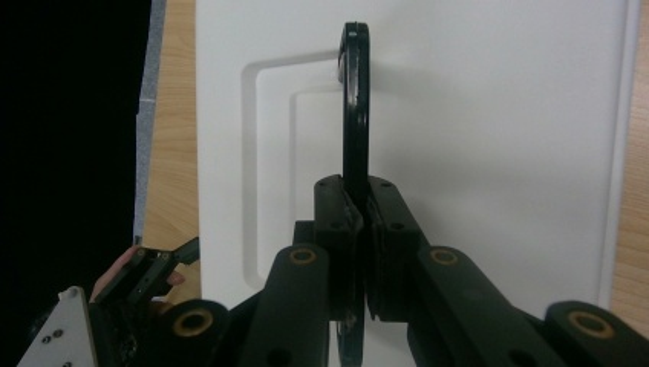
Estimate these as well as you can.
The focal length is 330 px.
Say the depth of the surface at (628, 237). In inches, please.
8.5 in

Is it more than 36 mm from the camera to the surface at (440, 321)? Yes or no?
yes

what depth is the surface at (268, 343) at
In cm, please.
5.1 cm

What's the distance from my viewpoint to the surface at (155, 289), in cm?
28.7 cm

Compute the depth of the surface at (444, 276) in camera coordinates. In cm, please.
6.6 cm

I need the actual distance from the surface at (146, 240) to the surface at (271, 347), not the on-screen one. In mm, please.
449 mm

